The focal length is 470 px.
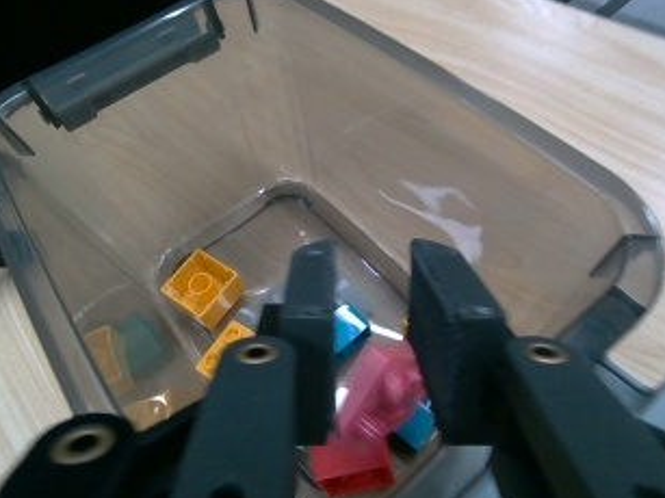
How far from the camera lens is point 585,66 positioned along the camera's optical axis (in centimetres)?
35.8

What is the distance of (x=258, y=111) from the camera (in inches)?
11.32

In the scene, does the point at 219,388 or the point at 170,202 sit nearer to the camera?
the point at 219,388

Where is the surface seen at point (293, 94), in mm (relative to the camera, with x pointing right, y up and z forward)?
(-23, 90, 275)

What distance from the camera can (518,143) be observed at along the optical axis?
0.16 metres

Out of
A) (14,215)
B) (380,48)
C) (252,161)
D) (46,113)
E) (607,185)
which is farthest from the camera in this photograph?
(252,161)

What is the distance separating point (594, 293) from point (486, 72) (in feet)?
0.93

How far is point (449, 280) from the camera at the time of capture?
85mm

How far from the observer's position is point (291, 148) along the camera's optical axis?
0.31m

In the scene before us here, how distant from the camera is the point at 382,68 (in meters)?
0.20

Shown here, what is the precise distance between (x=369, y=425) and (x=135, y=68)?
20.2 centimetres

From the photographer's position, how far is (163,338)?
26.6 cm

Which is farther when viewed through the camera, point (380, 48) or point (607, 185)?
point (380, 48)

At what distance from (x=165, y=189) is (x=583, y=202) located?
227 millimetres

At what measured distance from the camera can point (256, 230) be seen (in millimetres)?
309

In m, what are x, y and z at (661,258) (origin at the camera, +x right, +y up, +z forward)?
(0.090, -0.003, 0.127)

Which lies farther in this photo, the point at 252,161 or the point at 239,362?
the point at 252,161

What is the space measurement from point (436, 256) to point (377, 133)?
149 millimetres

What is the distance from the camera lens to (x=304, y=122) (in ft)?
0.95

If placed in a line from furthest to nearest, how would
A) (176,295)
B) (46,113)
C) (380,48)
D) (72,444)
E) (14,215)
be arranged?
1. (176,295)
2. (46,113)
3. (380,48)
4. (14,215)
5. (72,444)

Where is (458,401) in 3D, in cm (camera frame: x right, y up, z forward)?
(2.0, -2.5, 7.6)

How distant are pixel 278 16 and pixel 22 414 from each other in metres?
0.26

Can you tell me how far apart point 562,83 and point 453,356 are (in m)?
0.35
